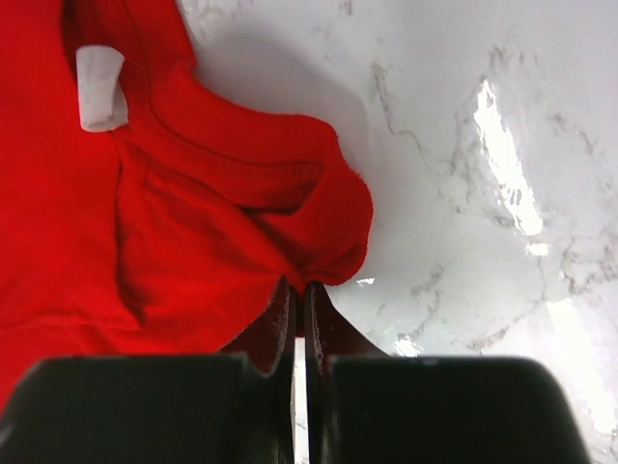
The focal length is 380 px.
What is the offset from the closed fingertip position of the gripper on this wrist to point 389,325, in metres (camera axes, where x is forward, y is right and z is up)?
(0.003, 0.035, -0.016)

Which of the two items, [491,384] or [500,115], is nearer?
[491,384]

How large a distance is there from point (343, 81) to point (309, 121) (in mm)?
15

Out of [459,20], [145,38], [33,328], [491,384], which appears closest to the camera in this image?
[491,384]

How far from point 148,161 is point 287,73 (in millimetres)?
66

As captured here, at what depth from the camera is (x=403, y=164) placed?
0.12 metres

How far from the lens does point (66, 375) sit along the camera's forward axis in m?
0.03

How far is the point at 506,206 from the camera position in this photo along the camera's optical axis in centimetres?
11.7

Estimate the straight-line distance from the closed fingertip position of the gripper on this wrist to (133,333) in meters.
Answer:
0.10

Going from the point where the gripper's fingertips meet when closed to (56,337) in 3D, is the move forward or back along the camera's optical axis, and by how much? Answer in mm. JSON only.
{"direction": "forward", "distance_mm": 64}

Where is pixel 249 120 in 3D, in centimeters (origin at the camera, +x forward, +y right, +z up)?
(12.2, -1.9, 3.6)

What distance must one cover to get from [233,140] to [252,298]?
6.4 centimetres

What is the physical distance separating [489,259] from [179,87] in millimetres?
118

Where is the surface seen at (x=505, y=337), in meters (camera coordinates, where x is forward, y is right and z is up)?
(0.140, 0.074, -0.039)

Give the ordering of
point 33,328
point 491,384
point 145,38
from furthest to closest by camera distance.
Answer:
1. point 33,328
2. point 145,38
3. point 491,384

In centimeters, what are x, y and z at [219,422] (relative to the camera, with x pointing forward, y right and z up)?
(3.3, -0.8, -1.7)

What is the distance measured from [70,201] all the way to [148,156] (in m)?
0.05

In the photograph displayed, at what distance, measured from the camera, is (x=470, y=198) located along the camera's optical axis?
4.68 inches

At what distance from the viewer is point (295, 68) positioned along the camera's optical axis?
0.11 m

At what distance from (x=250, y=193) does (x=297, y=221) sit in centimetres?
2.0

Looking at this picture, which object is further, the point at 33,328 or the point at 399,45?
the point at 33,328

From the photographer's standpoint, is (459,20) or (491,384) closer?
(491,384)

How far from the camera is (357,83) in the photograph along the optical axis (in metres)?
0.11

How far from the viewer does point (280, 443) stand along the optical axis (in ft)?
0.22

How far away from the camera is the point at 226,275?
153 millimetres

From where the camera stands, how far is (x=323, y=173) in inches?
4.93

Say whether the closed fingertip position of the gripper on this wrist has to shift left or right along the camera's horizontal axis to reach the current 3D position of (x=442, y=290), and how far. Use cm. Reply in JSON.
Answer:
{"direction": "right", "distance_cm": 5.1}
